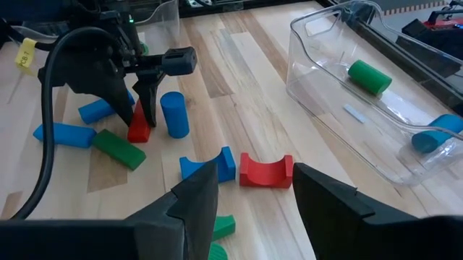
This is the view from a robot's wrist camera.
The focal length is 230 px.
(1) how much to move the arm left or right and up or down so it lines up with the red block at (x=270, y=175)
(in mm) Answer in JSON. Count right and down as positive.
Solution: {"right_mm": 29, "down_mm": 92}
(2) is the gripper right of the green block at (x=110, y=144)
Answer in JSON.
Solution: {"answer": true}
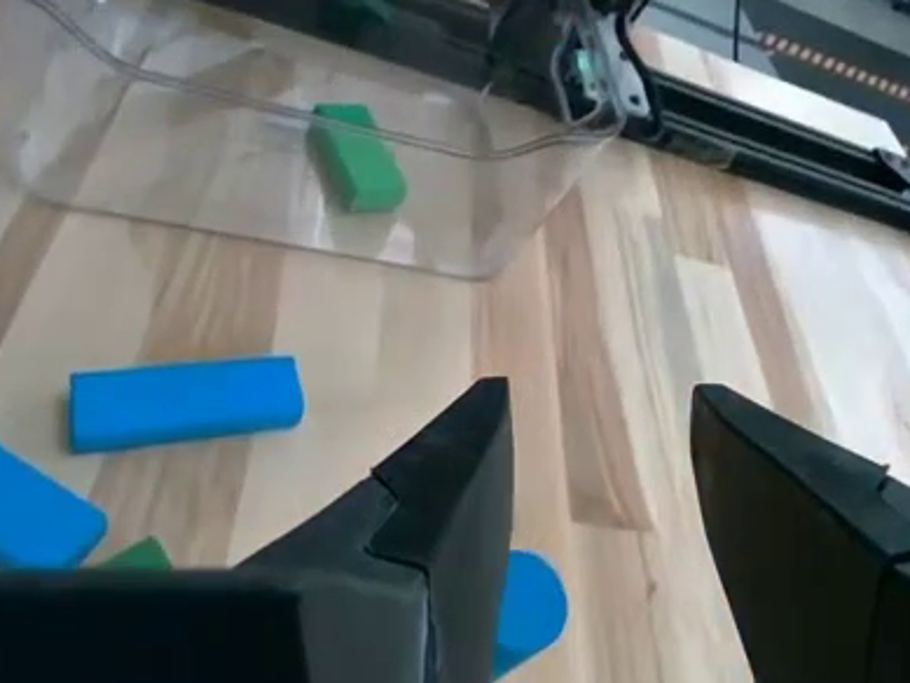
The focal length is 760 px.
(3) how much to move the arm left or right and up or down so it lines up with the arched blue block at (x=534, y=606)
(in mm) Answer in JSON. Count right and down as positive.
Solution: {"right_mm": -14, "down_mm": 110}
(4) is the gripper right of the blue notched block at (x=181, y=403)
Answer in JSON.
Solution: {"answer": true}
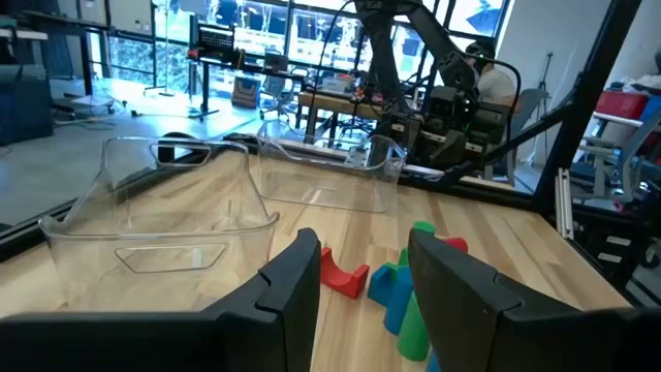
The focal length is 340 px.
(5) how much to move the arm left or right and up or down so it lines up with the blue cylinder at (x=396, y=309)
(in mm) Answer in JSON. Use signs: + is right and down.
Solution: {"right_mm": 50, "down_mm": 166}
